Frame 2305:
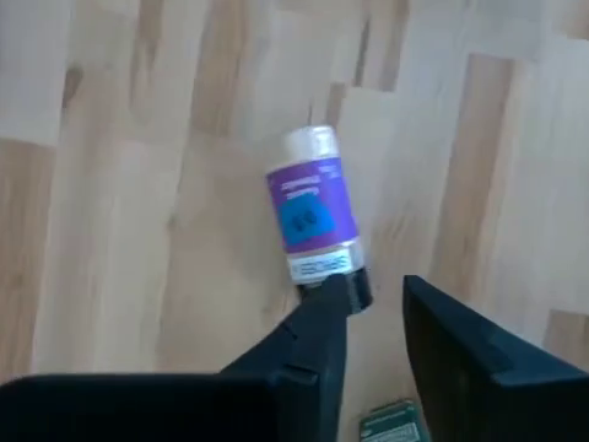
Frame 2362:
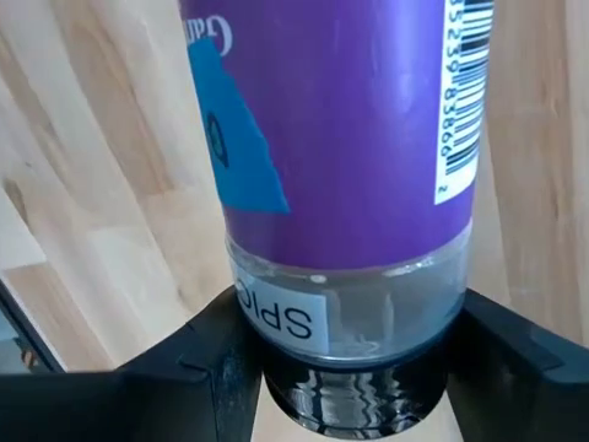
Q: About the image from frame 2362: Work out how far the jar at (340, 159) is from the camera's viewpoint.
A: approx. 54mm
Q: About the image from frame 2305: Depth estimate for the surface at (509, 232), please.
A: approx. 254mm
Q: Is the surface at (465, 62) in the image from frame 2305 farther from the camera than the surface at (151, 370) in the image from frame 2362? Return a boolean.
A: true
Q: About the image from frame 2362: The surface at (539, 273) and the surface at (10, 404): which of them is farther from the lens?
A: the surface at (539, 273)
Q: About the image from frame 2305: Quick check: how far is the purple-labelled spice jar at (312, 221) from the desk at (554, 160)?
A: approx. 170mm
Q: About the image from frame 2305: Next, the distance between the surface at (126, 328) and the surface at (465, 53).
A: approx. 297mm
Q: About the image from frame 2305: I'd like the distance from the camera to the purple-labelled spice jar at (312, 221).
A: approx. 222mm
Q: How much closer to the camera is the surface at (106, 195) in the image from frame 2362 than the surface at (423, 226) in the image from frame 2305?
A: 37mm
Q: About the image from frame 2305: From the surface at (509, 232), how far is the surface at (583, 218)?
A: approx. 51mm
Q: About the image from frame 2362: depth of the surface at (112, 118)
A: approx. 201mm
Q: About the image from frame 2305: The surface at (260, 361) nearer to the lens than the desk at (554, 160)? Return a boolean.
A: true
